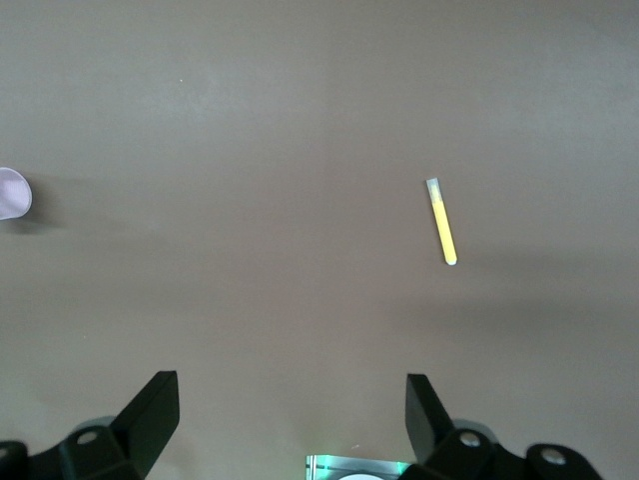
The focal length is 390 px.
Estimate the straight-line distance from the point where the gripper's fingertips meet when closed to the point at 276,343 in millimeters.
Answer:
493

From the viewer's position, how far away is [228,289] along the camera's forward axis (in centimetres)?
62.8

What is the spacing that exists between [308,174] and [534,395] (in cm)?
50.5

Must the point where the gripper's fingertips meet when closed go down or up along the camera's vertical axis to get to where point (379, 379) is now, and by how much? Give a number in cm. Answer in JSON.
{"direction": "down", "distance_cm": 16.8}

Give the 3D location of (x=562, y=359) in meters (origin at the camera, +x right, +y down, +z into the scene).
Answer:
(0.378, 0.185, 0.601)

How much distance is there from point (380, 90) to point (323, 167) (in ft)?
0.439

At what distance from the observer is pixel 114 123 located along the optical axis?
1.926 feet

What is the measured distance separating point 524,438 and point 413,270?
34.7cm

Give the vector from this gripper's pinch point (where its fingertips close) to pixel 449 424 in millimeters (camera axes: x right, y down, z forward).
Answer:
(49, -5, -48)

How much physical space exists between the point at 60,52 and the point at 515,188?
70.1cm

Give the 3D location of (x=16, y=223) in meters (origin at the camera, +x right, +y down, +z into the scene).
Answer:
(-0.509, -0.030, 0.638)

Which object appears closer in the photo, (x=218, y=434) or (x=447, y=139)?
(x=447, y=139)

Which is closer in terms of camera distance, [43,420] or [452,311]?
[452,311]

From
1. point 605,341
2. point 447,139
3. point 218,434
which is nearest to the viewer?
point 447,139

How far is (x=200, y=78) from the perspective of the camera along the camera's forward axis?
1.841 feet

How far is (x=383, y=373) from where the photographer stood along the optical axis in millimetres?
634

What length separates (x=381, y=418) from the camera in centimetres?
65.3

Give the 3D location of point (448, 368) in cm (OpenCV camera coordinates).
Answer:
(20.5, 20.5, 62.2)

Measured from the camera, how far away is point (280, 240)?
60.2 centimetres

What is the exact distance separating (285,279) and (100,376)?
15.42 inches

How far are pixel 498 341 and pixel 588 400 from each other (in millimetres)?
177

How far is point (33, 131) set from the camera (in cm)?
60.1

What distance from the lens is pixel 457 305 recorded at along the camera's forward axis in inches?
23.54

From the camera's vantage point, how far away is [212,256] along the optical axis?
61.8cm

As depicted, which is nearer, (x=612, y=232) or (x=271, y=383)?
(x=612, y=232)

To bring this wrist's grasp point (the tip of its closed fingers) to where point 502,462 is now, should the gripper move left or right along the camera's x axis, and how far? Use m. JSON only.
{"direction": "right", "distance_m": 0.059}

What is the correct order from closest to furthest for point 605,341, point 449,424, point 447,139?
point 449,424 < point 447,139 < point 605,341
